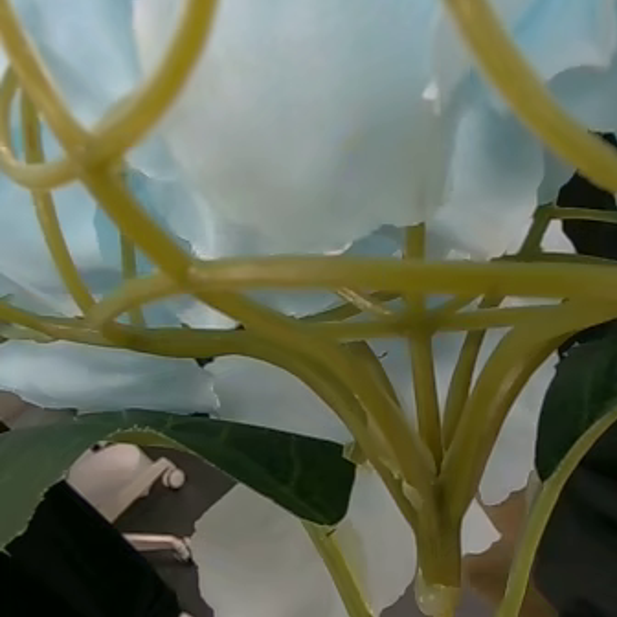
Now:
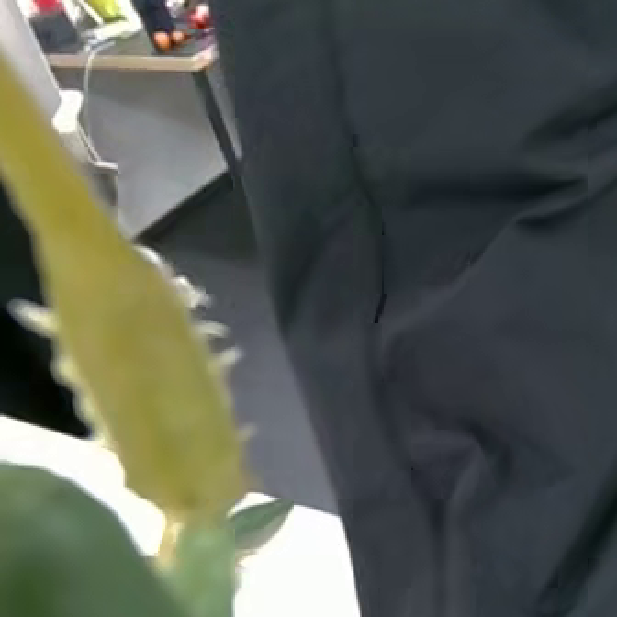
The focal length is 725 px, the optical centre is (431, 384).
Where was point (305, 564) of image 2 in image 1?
out of view
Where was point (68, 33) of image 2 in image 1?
out of view
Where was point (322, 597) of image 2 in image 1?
out of view
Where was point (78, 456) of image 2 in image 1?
out of view
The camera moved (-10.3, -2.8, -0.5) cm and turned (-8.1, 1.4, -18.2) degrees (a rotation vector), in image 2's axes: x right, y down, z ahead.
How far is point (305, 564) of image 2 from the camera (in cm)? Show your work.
In image 1: out of view, so can't triangulate
Estimated depth ≈ 54.2 cm
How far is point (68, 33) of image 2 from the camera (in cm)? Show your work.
In image 1: out of view, so can't triangulate
Estimated depth ≈ 197.1 cm
